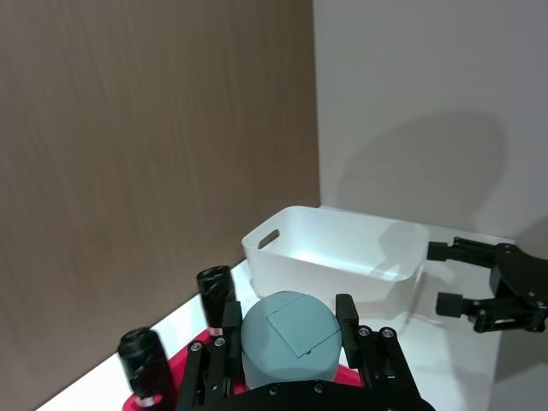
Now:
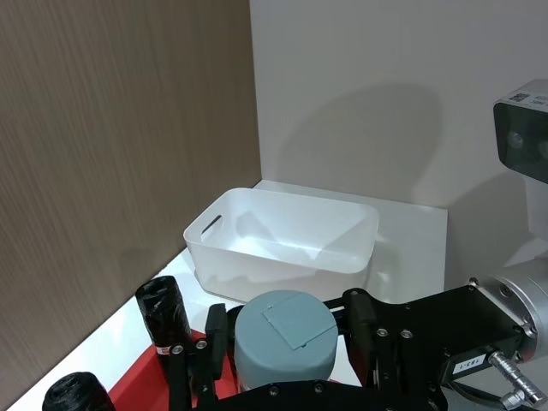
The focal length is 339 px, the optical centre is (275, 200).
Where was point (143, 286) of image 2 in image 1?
[203, 271]
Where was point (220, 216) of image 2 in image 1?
[277, 230]
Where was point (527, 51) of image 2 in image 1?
out of view
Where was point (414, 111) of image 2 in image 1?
[473, 138]
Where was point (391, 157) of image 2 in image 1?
[450, 184]
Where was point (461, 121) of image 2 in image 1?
[525, 146]
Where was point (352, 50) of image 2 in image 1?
[408, 81]
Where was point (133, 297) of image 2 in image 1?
[194, 297]
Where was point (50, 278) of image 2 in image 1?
[130, 265]
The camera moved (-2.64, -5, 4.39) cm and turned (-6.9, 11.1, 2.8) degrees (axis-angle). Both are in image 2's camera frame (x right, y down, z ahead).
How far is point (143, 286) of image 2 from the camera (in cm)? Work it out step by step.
In image 1: (203, 271)
Lens distortion: small
With the camera's turn undone = (203, 271) rotated by (6.9, -11.1, -2.8) degrees = (135, 237)
Disparity in y = 237 - 286 = -49 px
Pixels from centre = 237 - 200 = 37 px
Depth = (focal length * move down - pixels from centre * move ahead) / disparity = (339 * (-5) - 37 * 4.39) / (-49) = (-1695 - 162.43) / (-49) = -1857.43 / (-49) = 37.9 cm
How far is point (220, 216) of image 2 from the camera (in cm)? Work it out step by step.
In image 1: (277, 230)
Lens distortion: small
With the camera's turn undone = (277, 230) rotated by (6.9, -11.1, -2.8) degrees = (211, 191)
Disparity in y = 191 - 216 = -25 px
Pixels from centre = 191 - 200 = -9 px
Depth = (focal length * move down - pixels from centre * move ahead) / disparity = (339 * (-5) - (-9) * 4.39) / (-25) = (-1695 - (-39.51)) / (-25) = -1655.49 / (-25) = 66.2 cm
